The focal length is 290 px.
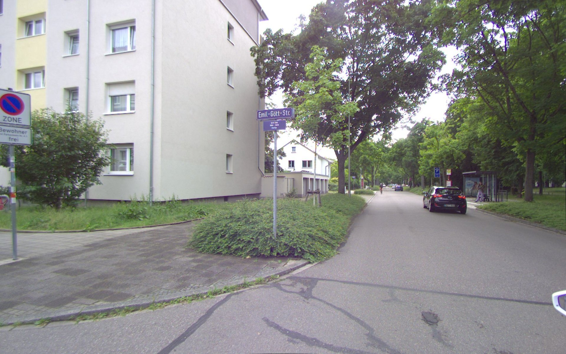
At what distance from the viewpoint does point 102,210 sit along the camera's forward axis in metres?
9.84

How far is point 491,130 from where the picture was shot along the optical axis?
16742mm

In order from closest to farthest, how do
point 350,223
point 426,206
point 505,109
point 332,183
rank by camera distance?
point 350,223, point 505,109, point 426,206, point 332,183

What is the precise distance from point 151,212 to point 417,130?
56052 mm

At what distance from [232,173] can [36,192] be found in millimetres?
10673

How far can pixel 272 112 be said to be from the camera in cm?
591

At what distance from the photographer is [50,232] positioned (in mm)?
7806

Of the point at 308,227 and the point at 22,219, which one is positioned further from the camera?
the point at 22,219

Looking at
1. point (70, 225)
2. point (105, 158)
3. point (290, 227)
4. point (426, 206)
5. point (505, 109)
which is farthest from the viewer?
point (426, 206)

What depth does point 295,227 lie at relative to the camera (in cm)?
653

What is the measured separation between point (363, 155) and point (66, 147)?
37591 mm

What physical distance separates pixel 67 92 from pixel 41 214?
895 cm

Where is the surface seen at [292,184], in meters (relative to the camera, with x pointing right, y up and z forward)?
(0.71, -0.51, 29.35)

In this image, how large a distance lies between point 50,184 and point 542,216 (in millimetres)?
18326

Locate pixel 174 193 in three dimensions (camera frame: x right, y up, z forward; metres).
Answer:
(-5.28, -0.66, 13.86)

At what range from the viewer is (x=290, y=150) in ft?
184

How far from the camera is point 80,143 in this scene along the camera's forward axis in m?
10.9

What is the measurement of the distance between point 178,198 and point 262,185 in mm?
12187

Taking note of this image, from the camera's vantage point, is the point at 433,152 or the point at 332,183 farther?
the point at 332,183

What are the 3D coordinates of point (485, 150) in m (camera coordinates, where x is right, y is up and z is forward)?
(21.12, 2.92, 30.52)

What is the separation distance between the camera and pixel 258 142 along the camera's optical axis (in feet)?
78.4

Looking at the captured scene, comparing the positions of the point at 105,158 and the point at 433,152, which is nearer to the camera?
the point at 105,158

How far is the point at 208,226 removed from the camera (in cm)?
656
